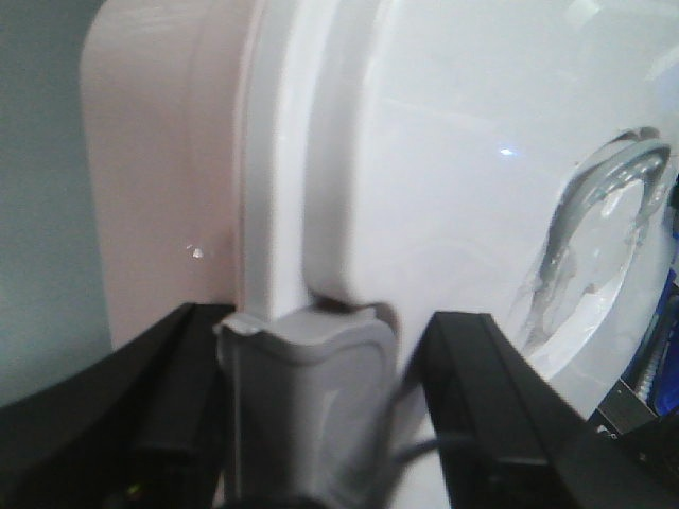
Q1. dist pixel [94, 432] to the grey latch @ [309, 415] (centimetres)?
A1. 3.5 cm

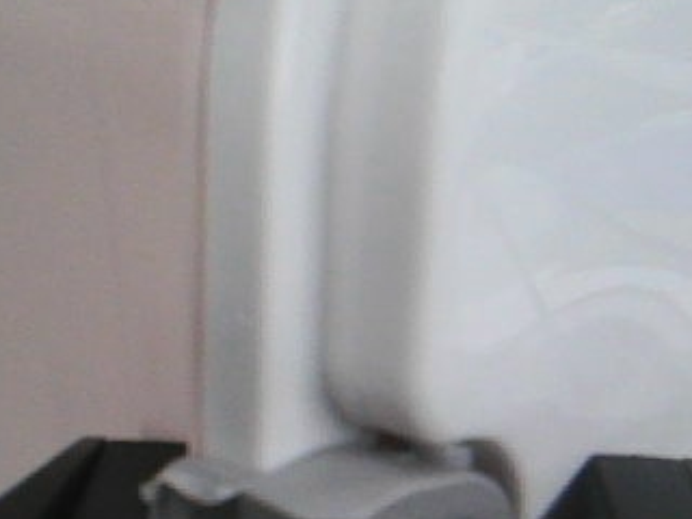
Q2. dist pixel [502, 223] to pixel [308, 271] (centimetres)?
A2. 1.9 cm

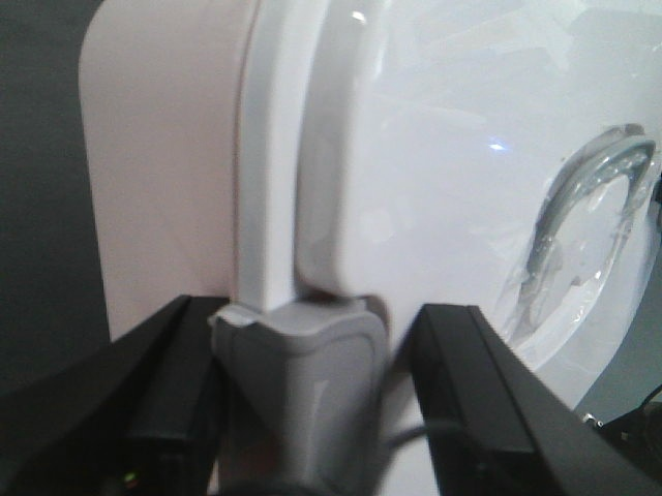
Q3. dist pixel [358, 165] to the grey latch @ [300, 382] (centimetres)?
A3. 3.7 cm

